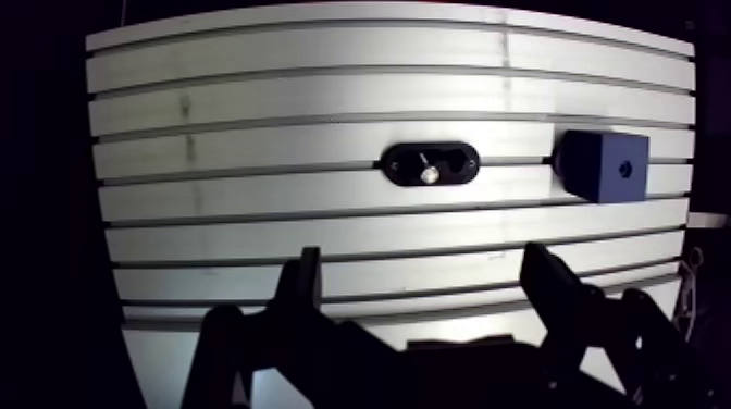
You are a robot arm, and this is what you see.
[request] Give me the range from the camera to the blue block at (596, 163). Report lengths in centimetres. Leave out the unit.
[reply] 38.3
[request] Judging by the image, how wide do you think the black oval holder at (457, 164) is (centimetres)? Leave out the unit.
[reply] 4.4
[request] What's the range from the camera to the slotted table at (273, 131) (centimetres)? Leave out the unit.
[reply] 41.8
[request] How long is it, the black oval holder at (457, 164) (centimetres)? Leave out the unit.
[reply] 11.2
